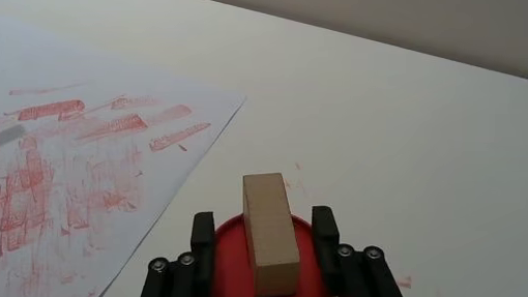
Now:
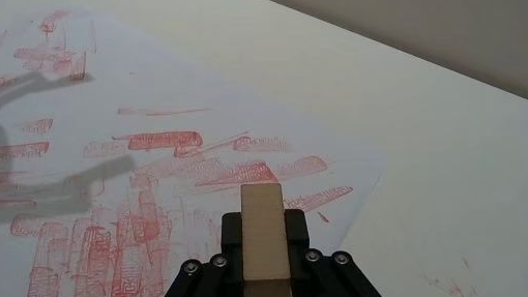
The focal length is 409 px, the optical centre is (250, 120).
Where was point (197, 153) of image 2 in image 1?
[79, 115]
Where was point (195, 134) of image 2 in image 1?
[78, 101]
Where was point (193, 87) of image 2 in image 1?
[78, 65]
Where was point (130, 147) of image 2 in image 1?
[20, 119]
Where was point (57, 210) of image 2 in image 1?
out of view
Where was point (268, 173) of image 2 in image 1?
[139, 122]
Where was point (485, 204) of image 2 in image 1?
[323, 121]
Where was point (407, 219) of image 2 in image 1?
[257, 142]
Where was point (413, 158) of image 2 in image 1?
[267, 95]
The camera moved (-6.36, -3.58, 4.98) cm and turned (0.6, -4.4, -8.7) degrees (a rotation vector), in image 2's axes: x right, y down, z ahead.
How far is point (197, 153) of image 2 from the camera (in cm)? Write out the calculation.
Match in image 1: (79, 115)
Lens distortion: small
Corrected for the turn = (79, 115) rotated by (-0.6, 4.4, 8.7) degrees = (117, 97)
Disparity in x = 117 - 197 = -80 px
Pixels from centre = 117 - 250 = -133 px
Depth = (focal length × move right - pixels from centre × move ahead) / disparity = (409 × (-6.36) - (-133) × 4.98) / (-80) = (-2601.24 - (-662.34)) / (-80) = -1938.9 / (-80) = 24.2 cm
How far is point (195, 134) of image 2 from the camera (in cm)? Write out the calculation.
Match in image 1: (78, 101)
Lens distortion: small
Corrected for the turn = (78, 101) rotated by (-0.6, 4.4, 8.7) degrees = (118, 83)
Disparity in x = 118 - 195 = -77 px
Pixels from centre = 118 - 250 = -132 px
Depth = (focal length × move right - pixels from centre × move ahead) / disparity = (409 × (-6.36) - (-132) × 4.98) / (-77) = (-2601.24 - (-657.36)) / (-77) = -1943.88 / (-77) = 25.2 cm
